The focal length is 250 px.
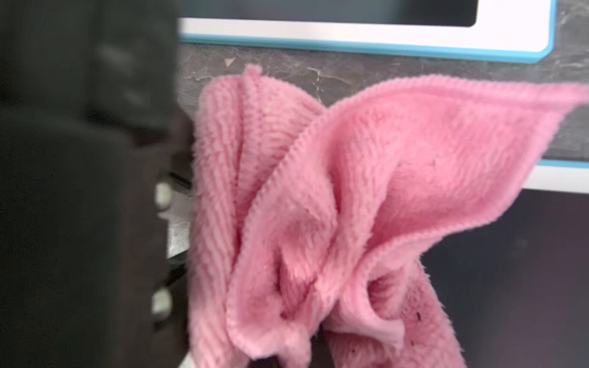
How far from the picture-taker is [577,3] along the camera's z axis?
0.111 m

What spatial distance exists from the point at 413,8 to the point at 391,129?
89mm

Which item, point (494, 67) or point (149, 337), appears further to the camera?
point (494, 67)

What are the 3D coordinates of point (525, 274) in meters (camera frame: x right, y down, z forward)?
(0.090, 0.033, 0.098)

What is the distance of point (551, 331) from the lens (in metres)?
0.094

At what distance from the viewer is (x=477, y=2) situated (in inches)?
4.61

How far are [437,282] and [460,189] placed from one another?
1.89 inches

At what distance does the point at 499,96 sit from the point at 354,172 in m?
0.041

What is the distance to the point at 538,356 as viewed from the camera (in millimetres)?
93

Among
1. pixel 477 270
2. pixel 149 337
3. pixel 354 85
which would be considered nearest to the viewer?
pixel 149 337

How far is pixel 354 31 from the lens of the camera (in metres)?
0.125

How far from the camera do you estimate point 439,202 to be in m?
0.074

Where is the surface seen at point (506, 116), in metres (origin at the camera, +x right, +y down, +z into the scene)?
(0.056, -0.017, 0.067)

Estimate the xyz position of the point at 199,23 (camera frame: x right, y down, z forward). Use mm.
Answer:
(-55, -88, 143)

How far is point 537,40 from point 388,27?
6.3 cm

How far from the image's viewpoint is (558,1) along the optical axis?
0.113 meters

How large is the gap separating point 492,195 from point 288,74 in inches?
3.96

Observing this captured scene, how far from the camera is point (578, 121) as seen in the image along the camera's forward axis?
0.104m

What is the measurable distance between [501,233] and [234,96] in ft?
0.372

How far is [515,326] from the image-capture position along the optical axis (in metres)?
0.096

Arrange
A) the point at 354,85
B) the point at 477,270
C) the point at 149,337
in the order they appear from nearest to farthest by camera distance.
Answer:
the point at 149,337 < the point at 477,270 < the point at 354,85

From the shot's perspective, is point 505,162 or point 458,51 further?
point 458,51

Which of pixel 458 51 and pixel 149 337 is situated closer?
pixel 149 337
